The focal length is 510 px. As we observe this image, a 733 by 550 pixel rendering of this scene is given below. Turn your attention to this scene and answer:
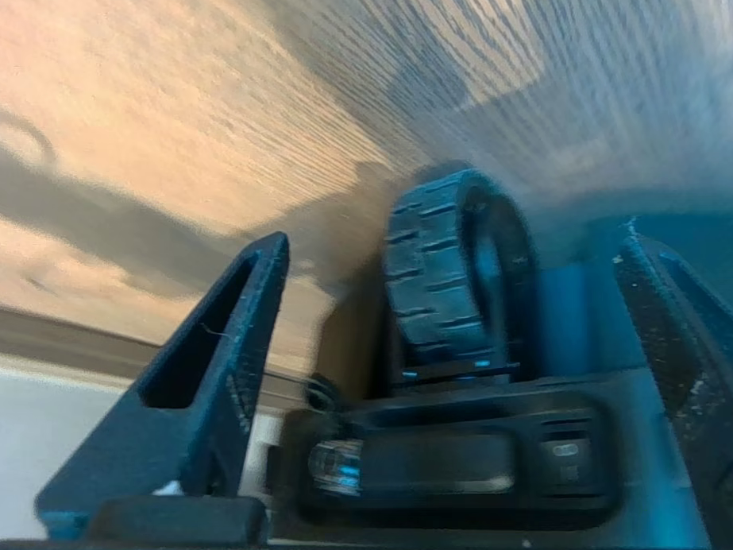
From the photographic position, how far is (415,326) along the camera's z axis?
0.319 meters

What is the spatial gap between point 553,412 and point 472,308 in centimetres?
7.7

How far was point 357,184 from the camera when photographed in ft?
1.303

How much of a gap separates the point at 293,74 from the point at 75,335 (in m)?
0.577

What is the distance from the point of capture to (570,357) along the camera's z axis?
0.317 meters

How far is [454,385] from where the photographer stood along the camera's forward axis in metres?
0.294

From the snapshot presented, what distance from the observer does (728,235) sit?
330 mm

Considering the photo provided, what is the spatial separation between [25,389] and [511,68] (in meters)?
0.695

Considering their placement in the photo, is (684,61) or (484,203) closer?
(684,61)

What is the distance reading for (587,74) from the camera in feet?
0.903

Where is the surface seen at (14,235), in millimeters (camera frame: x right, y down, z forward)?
(-327, -37, 512)

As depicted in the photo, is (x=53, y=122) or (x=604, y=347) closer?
(x=604, y=347)

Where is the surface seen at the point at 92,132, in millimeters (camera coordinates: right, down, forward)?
(-182, -95, 362)

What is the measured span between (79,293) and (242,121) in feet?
1.378

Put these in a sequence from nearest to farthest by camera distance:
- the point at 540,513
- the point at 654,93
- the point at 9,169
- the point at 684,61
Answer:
1. the point at 540,513
2. the point at 684,61
3. the point at 654,93
4. the point at 9,169

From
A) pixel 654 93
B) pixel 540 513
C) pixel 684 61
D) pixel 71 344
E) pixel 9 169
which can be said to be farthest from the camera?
pixel 71 344

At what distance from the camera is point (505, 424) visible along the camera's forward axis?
10.07 inches

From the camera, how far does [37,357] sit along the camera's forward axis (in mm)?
687

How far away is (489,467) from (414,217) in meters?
0.156

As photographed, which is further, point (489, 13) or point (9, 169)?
point (9, 169)

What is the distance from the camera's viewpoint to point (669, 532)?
19.5cm

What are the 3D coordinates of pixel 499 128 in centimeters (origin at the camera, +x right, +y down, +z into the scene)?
(8.6, -9.4, 32.3)

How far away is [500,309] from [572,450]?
93mm
